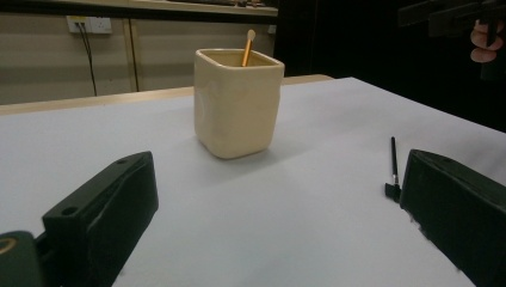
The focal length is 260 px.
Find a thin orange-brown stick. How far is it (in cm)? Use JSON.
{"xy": [247, 48], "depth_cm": 31.8}
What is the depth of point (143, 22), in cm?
131.9
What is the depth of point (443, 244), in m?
0.071
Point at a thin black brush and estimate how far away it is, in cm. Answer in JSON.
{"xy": [393, 164], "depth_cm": 33.4}
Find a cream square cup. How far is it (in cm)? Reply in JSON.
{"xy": [238, 102], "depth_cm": 26.0}
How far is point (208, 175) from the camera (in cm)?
27.5
